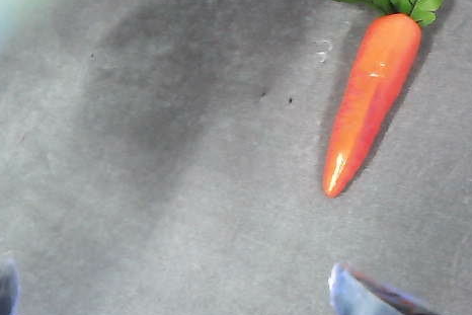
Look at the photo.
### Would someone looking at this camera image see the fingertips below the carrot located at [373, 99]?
yes

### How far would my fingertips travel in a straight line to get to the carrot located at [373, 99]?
24.9 cm

